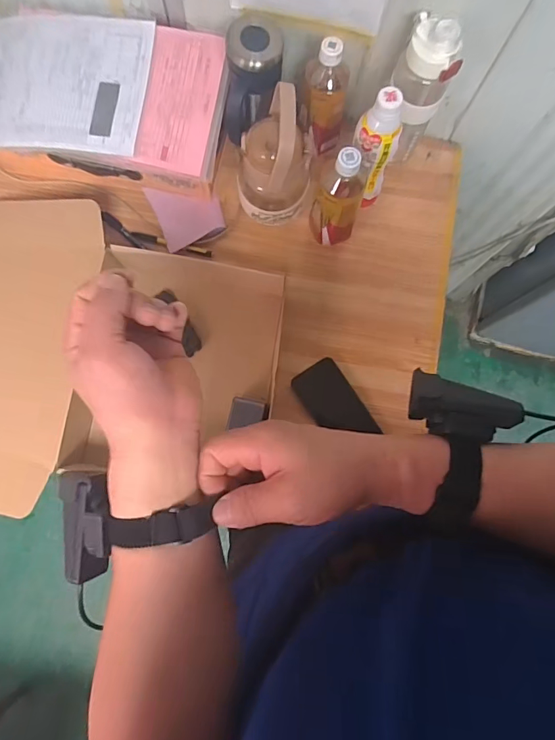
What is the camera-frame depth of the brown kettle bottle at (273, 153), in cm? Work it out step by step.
Opposite edges: (281, 81), (275, 224)
Physical span parallel to the image plane ≈ 21.6 cm
Span in pixels = √((281 − 275)² + (224 − 81)²) = 143 px
Focal length ≈ 440 px
Distance = focal length × physical span ÷ span in pixels = 440 × 21.6 ÷ 143 = 66.5 cm
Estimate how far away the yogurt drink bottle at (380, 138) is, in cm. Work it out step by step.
Opposite edges: (389, 85), (361, 205)
Physical span parallel to the image plane ≈ 18.4 cm
Span in pixels = √((389 − 361)² + (205 − 85)²) = 123 px
Distance = focal length × physical span ÷ span in pixels = 440 × 18.4 ÷ 123 = 65.8 cm
